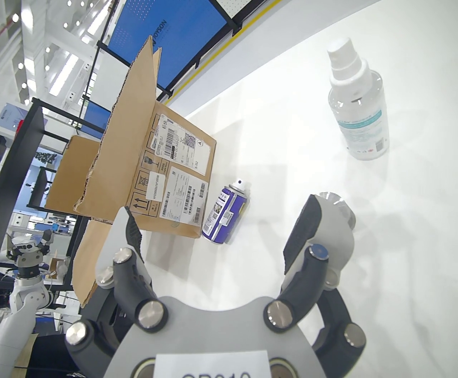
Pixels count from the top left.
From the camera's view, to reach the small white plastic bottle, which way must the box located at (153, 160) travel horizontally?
Right

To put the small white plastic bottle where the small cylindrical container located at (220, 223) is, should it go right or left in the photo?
Left

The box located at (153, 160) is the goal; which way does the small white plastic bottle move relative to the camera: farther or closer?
Farther

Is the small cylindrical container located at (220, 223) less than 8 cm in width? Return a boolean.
True

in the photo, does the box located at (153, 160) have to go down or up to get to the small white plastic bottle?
Up

